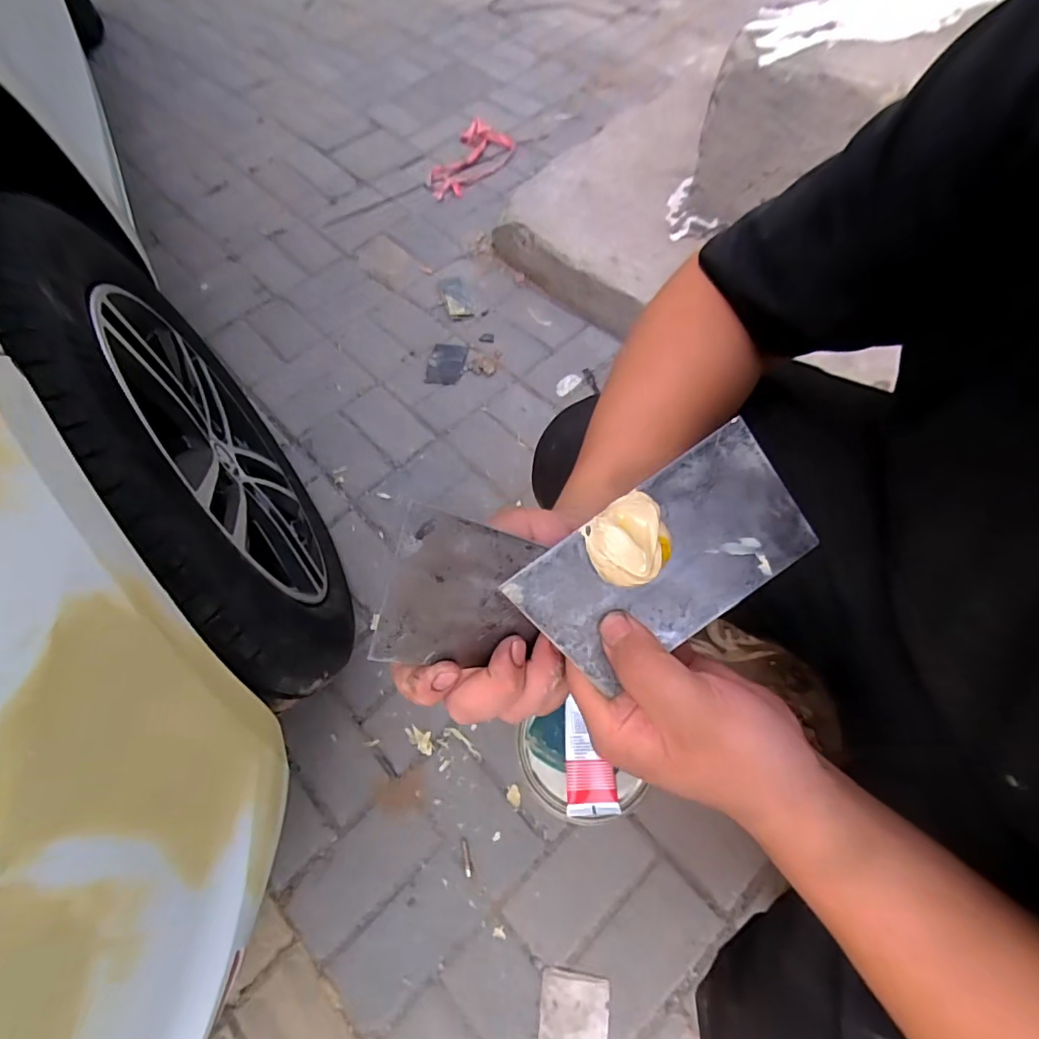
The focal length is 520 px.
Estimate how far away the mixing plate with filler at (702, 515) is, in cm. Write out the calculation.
Endpoints: (553, 645), (779, 476)
Actual size ≈ 13.1 cm
Size in the image = √((779 − 553)² + (645 − 476)²) = 282 px
Depth = focal length × actual size ÷ size in the image = 520 × 13.1 ÷ 282 = 24.2 cm
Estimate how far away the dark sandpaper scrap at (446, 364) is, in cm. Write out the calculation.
Endpoints: (426, 364), (466, 364)
Actual size ≈ 8.0 cm
Size in the image = 466 − 426 = 40 px
Depth = focal length × actual size ÷ size in the image = 520 × 8.0 ÷ 40 = 104.0 cm
